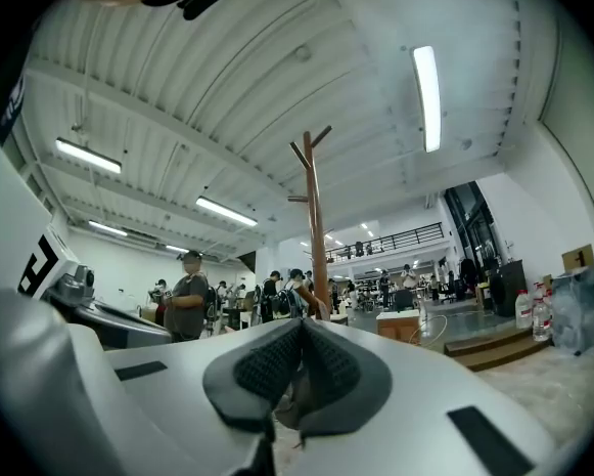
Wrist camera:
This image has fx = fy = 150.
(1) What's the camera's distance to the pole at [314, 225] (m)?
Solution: 0.40
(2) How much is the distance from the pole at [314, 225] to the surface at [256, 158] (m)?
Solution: 2.20
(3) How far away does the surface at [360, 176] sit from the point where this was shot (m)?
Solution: 2.53
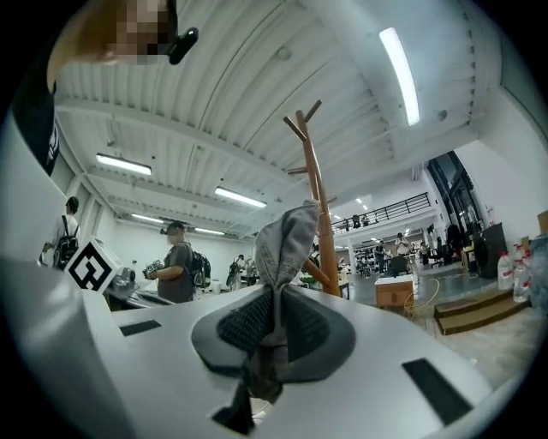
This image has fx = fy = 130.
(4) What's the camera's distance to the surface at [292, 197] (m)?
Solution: 3.71
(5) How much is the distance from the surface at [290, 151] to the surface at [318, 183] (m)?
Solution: 2.20
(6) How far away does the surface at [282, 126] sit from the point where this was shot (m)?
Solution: 1.71
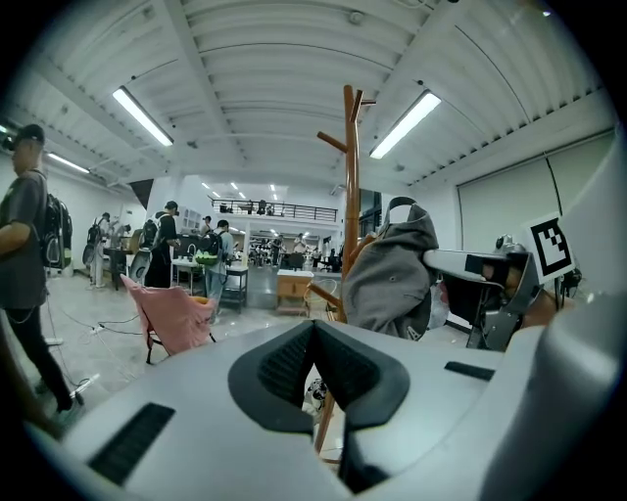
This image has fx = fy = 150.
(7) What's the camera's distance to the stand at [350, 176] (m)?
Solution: 0.36
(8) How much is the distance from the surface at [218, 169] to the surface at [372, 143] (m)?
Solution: 3.17
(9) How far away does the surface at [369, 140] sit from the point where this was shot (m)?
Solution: 2.09
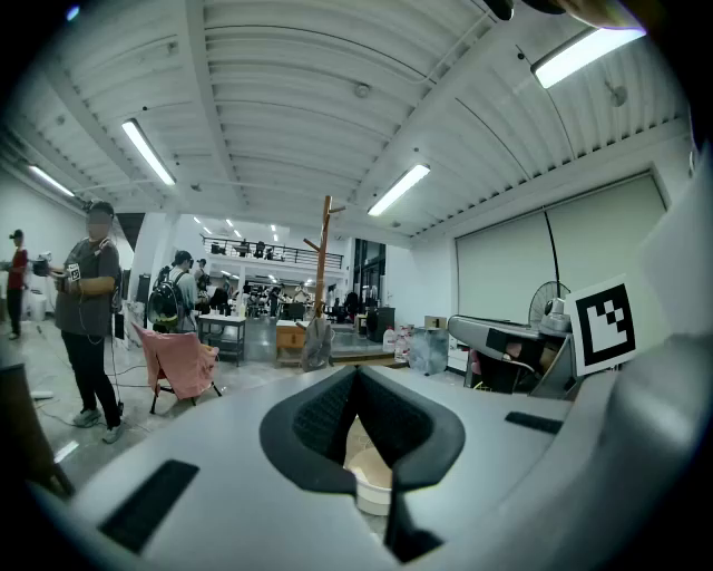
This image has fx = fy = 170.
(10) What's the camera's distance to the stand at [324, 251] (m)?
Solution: 0.86
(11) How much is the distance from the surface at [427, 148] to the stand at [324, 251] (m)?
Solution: 2.02
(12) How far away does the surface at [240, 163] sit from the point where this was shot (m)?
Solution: 1.89
